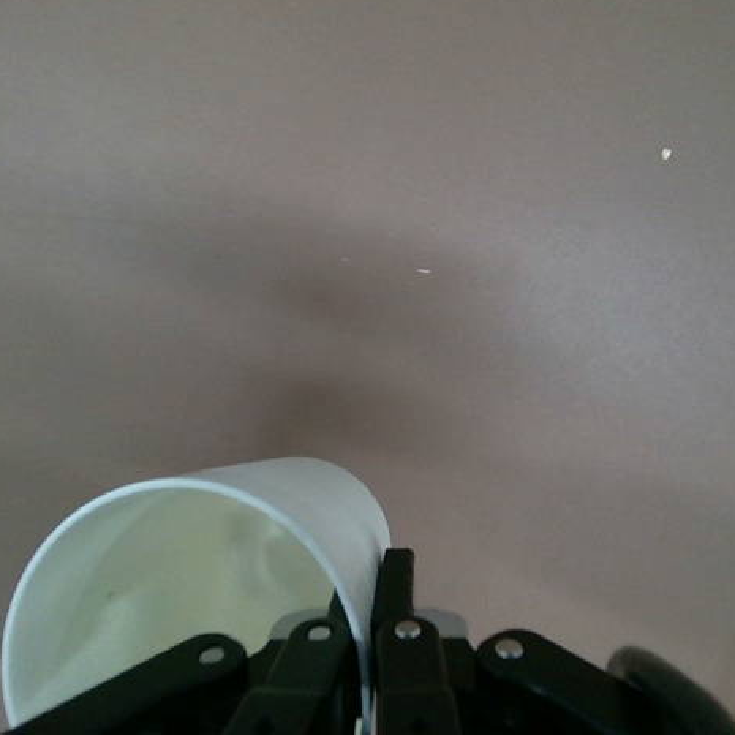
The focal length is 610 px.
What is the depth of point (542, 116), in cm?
29.0
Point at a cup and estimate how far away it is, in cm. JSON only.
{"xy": [233, 549], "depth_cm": 19.7}
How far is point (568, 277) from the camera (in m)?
0.297
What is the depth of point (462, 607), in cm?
31.7
